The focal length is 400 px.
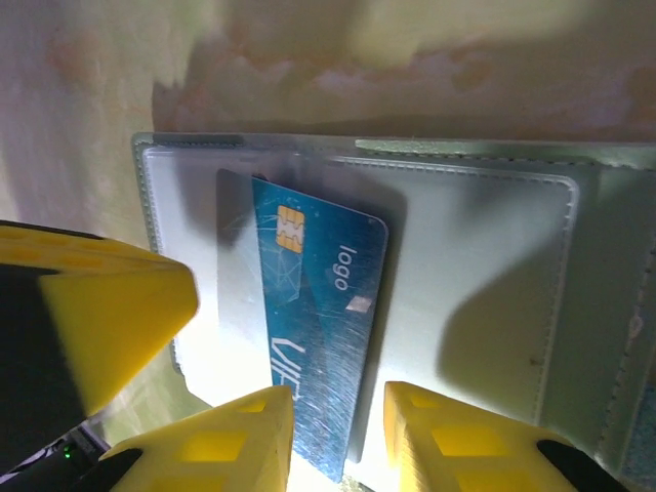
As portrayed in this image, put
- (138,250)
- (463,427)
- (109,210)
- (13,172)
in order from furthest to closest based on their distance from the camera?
(13,172)
(109,210)
(138,250)
(463,427)

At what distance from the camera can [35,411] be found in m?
0.088

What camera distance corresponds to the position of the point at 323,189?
0.094 meters

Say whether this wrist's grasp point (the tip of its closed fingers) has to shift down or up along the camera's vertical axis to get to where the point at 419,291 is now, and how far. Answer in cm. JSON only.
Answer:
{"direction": "up", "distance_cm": 2.7}

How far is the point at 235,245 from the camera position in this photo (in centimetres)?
11.6

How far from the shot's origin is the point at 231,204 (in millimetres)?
112

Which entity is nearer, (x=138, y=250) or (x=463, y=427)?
(x=463, y=427)

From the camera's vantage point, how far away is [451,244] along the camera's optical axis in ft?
0.257

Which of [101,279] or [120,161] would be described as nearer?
[101,279]

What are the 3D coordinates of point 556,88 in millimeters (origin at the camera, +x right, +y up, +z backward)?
(38, 27, -68)

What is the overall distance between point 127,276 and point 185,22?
0.080 meters

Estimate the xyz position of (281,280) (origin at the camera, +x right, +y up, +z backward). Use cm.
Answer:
(-1.3, -0.9, -10.6)

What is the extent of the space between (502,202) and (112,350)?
0.093 m

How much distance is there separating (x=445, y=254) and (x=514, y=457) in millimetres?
37

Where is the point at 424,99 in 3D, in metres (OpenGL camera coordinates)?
(0.019, 0.030, -0.082)

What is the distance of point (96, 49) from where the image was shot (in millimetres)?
159

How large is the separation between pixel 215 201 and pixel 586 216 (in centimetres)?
9.2

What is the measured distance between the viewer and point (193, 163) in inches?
4.70

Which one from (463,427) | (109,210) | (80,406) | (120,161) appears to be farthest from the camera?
(109,210)

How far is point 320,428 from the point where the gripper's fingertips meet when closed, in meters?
0.028

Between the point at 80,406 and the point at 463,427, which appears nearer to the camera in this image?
the point at 463,427

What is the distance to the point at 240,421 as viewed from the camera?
0.238ft

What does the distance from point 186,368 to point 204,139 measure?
0.095 meters

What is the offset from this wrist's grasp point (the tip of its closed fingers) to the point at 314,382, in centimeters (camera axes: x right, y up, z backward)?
(-0.6, -0.1, -1.7)

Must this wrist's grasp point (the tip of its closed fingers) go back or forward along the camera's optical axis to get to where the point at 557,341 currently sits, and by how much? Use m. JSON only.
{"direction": "back", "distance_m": 0.020}

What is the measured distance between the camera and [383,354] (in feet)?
0.317

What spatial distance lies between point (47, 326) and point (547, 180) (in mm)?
104
